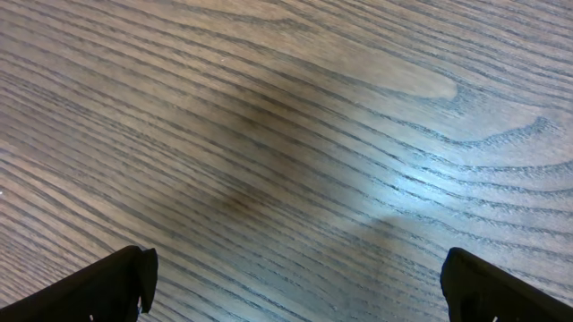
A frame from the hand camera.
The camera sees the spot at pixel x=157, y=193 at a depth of 148 millimetres.
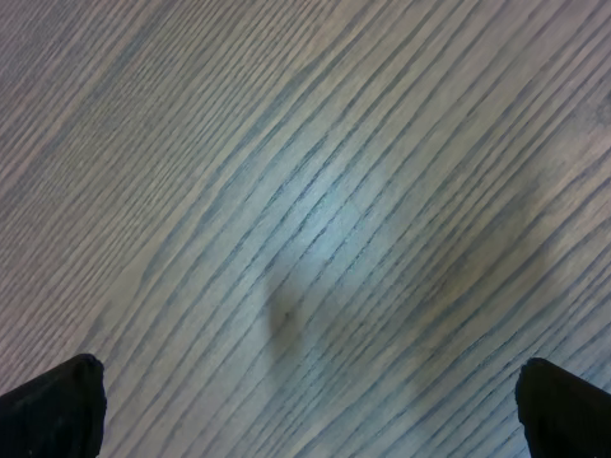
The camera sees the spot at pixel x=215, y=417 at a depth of 207 millimetres.
